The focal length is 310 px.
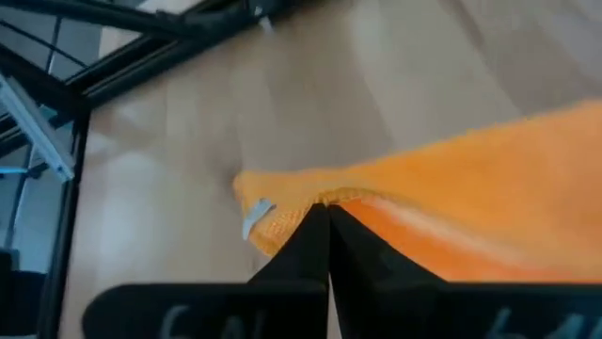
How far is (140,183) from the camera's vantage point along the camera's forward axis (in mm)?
344

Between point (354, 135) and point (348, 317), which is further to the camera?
point (354, 135)

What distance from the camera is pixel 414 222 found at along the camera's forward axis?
0.216 metres

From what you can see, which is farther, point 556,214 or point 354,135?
point 354,135

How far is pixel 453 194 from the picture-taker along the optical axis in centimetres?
21.7

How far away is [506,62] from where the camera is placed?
0.780 ft

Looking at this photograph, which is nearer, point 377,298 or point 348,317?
point 377,298

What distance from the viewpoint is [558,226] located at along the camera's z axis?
18.7cm

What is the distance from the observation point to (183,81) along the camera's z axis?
15.08 inches

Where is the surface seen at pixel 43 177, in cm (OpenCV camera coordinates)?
(-35.2, 1.0, 41.4)

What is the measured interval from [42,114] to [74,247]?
21.2cm

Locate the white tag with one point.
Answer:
(254, 219)

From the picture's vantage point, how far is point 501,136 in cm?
21.9

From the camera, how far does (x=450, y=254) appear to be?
0.202 meters

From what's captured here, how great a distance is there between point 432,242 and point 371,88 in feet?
0.470

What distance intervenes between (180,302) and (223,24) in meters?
0.406

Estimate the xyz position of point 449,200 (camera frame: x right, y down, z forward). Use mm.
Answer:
(105, 21, 217)

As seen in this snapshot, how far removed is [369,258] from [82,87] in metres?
0.528
